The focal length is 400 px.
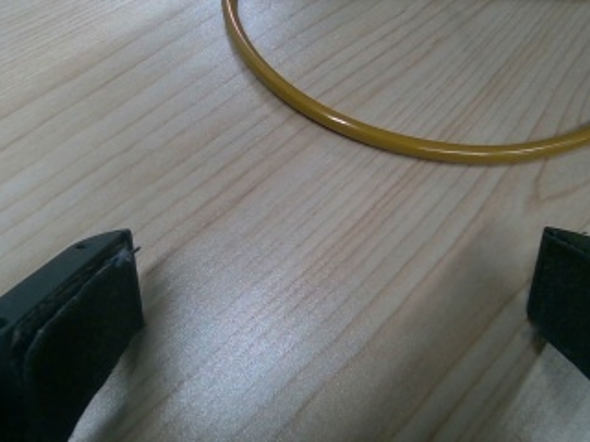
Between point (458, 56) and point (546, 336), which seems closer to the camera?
point (546, 336)

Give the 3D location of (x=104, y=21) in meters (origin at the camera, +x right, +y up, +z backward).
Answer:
(-0.068, 0.071, -0.139)

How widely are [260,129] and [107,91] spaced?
0.051 m

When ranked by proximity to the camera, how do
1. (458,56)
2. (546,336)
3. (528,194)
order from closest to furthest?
(546,336) → (528,194) → (458,56)

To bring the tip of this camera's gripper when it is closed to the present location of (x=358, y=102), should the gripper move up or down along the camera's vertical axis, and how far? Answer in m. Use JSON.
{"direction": "up", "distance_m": 0.043}

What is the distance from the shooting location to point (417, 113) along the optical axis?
0.121 meters

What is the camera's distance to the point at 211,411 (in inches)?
3.32

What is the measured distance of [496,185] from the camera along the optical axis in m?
0.109

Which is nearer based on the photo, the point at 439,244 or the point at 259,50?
the point at 439,244

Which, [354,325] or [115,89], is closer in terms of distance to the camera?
[354,325]

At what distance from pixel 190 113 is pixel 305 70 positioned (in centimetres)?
3.9

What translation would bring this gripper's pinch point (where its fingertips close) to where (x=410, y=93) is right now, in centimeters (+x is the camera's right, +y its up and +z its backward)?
(2.7, 4.6, -1.1)

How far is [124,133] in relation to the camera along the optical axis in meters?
0.117

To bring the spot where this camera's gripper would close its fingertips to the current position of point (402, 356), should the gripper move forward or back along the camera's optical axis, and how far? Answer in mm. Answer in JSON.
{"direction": "back", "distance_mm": 23}

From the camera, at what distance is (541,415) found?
3.32 inches

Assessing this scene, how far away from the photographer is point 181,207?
106mm

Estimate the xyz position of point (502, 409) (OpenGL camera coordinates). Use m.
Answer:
(0.044, -0.040, -0.085)

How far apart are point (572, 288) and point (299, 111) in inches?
3.18

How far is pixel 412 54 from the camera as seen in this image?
5.18 inches

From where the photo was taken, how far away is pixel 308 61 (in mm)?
130

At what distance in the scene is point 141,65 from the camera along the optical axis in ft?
0.424

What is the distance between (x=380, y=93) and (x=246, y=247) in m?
0.065

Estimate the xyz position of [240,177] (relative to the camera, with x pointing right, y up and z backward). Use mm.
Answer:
(-15, 12, -110)

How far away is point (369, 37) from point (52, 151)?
107mm

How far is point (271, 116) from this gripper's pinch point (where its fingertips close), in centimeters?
4.2

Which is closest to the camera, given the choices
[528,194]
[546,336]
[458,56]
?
[546,336]

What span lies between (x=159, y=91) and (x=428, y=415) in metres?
0.116
